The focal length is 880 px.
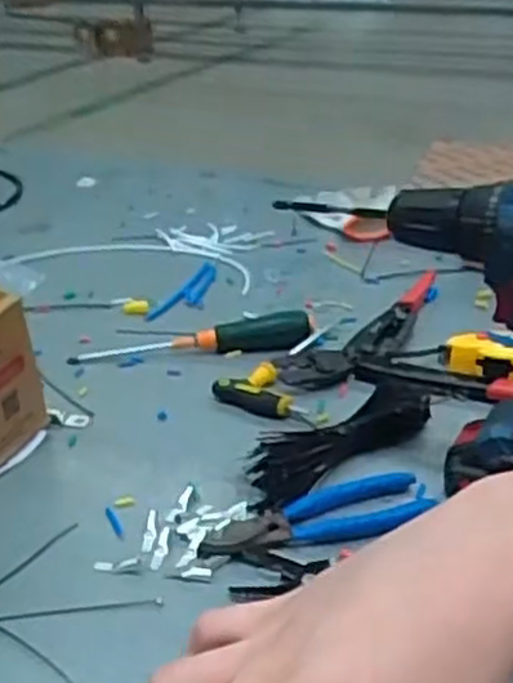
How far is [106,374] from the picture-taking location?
79.2cm

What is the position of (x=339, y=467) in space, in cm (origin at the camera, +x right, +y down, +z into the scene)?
(6.0, 9.2, 63.5)

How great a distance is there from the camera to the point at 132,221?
3.892 feet

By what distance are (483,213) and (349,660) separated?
0.333 metres

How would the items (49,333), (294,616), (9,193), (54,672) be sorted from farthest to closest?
1. (9,193)
2. (49,333)
3. (54,672)
4. (294,616)

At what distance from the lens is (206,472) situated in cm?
64.0

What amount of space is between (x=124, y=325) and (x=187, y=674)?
591 millimetres

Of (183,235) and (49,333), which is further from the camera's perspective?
(183,235)

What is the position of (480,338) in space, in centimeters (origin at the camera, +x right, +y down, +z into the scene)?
(18.9, -0.1, 75.8)

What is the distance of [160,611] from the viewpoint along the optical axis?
0.517 metres

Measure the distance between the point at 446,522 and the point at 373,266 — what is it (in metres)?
0.673

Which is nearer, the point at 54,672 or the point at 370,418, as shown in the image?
the point at 54,672

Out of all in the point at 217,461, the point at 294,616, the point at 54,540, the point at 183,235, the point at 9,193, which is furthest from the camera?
the point at 9,193

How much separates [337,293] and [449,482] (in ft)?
1.252

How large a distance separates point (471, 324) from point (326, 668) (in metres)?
0.653

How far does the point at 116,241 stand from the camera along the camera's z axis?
1.124m

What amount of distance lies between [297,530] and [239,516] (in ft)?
0.146

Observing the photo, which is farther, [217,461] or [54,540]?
[217,461]

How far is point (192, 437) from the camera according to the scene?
2.271 feet

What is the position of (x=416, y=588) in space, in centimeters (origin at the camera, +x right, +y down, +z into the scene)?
(5.6, 8.7, 30.2)

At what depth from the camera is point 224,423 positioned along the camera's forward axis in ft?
2.326

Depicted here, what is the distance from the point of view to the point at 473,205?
556 millimetres

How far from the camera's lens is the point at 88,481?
63.4cm
